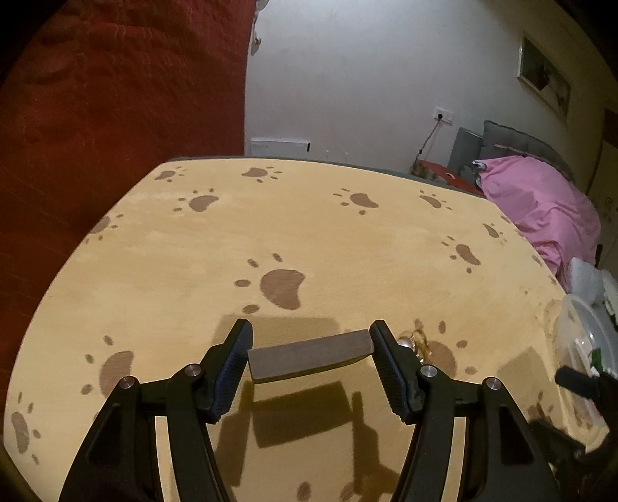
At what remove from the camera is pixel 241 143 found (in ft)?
4.41

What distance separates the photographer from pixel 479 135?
1.27 m

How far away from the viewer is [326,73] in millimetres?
1158

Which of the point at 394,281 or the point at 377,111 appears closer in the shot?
the point at 394,281

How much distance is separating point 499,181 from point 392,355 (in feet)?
5.40

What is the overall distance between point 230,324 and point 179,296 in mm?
54

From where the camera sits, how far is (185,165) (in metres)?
0.38

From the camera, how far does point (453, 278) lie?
233 millimetres

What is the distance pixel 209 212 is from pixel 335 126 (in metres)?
1.45

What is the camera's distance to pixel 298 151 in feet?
4.97

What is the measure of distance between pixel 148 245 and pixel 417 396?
268 mm

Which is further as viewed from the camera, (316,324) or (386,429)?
(316,324)

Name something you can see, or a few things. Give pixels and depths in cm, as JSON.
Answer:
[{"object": "table", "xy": [347, 250], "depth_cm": 24.4}, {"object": "grey-brown block", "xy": [309, 356], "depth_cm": 9.8}]

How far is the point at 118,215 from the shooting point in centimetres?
25.0

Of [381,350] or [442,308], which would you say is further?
[442,308]

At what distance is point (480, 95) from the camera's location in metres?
1.13

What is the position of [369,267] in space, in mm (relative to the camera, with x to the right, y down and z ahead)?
(59, 5, 230)

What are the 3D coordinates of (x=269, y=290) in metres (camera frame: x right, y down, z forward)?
(-0.033, 0.023, 0.195)
